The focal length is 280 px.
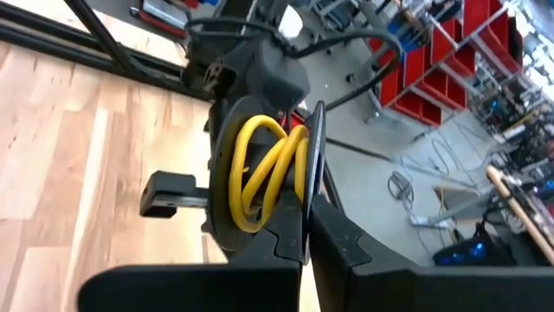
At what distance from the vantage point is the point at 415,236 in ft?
7.980

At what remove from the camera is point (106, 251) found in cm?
38.3

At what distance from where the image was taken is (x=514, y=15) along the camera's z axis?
2.469 m

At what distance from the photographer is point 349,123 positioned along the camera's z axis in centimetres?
291.5

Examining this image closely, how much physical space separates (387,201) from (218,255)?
2275mm

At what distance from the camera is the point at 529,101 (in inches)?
187.21

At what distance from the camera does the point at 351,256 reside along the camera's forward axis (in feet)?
0.204

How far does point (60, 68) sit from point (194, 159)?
0.280 m

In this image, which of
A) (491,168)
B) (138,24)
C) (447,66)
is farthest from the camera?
(447,66)

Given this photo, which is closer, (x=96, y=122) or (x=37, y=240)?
(x=37, y=240)

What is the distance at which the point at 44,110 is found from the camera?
0.440 metres

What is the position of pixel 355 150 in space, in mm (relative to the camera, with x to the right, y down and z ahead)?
(732, -68, 2664)

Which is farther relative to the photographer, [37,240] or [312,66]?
[312,66]

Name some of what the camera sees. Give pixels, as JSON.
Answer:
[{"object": "thin black cord", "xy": [399, 58]}]

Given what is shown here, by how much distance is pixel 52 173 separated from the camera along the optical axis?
39.6cm

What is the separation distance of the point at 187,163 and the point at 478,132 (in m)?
6.370

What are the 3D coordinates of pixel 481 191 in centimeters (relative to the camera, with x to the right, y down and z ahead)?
(299.4, 49.3, 409.2)

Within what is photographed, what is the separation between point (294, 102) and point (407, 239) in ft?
7.924
